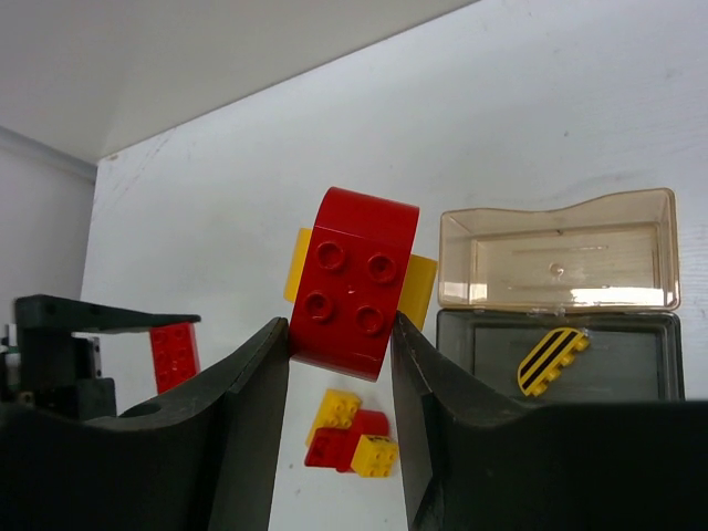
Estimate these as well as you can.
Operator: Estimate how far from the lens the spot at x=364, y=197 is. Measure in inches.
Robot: Estimated at 5.8 inches.
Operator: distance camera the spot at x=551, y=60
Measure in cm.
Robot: The depth is 39.8 centimeters.
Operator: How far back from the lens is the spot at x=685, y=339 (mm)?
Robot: I'd estimate 311 millimeters.
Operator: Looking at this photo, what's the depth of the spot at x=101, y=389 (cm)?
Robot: I'd estimate 34.1 centimeters.
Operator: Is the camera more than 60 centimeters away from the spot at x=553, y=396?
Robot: No
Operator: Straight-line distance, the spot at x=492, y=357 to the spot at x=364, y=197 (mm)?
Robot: Best guess: 281 millimeters.
